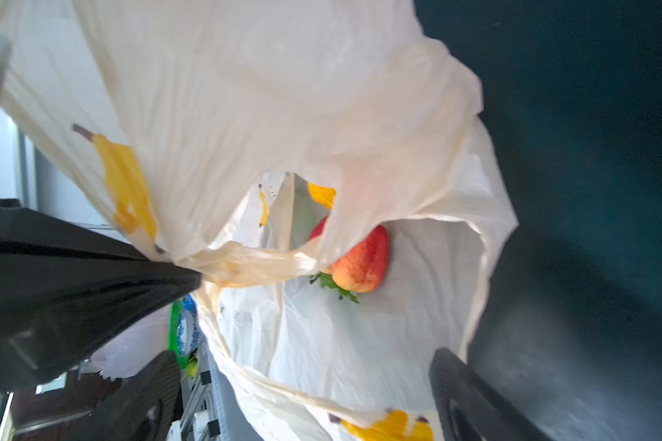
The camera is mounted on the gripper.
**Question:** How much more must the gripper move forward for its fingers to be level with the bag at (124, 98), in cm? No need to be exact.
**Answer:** 5 cm

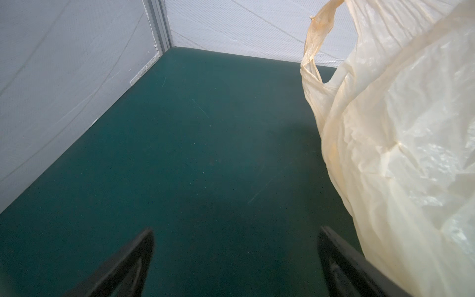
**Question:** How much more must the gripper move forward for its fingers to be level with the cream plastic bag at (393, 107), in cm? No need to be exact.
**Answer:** 3 cm

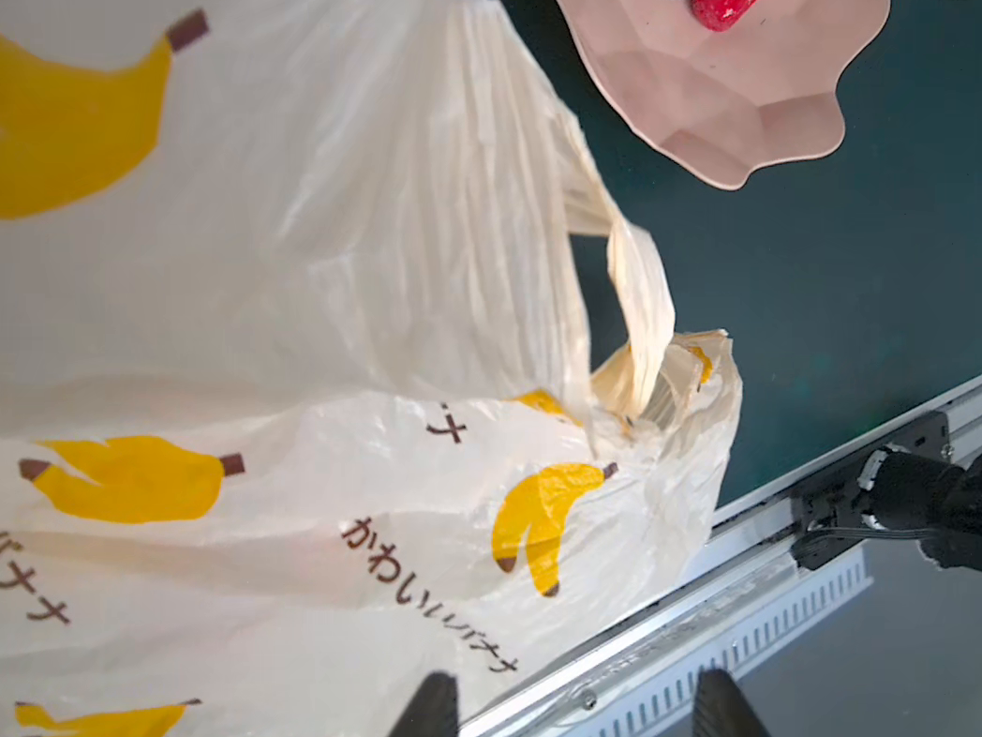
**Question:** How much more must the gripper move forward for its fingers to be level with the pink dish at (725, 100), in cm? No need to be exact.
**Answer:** 36 cm

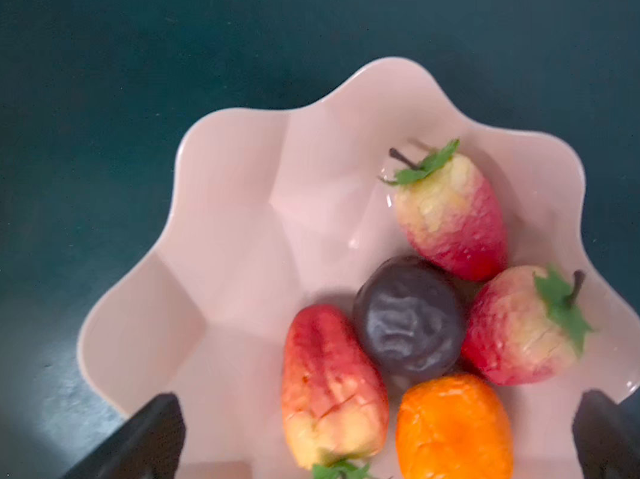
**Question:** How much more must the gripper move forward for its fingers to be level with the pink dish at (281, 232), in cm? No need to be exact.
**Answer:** 14 cm

